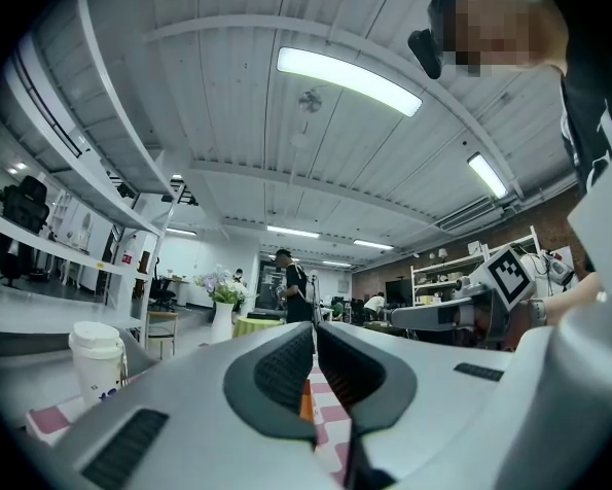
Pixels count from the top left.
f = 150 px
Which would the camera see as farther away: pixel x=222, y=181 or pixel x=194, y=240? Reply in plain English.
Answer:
Pixel x=194, y=240 sits farther back.
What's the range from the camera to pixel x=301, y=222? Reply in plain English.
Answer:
3.96 m, roughly.
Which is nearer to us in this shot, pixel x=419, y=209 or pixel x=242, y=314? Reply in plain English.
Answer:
Pretty sure it's pixel x=419, y=209.
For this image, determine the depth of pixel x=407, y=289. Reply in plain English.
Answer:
Close to 3.82 m.
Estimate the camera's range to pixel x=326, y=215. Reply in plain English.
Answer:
3.50 m or so.
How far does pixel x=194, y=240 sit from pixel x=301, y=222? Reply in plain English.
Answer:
My estimate is 3.36 m.
